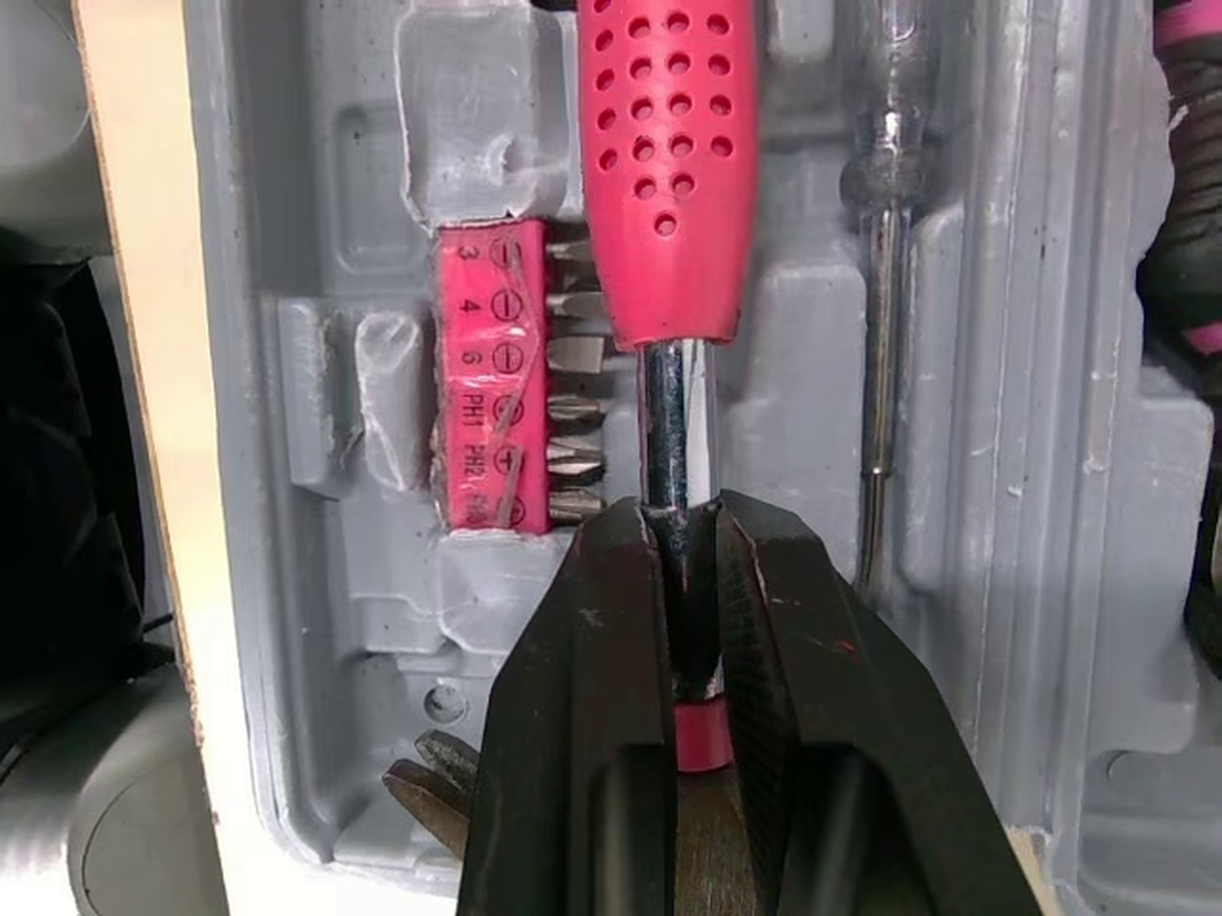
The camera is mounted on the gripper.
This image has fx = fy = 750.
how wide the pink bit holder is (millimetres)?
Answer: 15
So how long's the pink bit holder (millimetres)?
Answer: 43
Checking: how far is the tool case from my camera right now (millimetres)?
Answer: 98
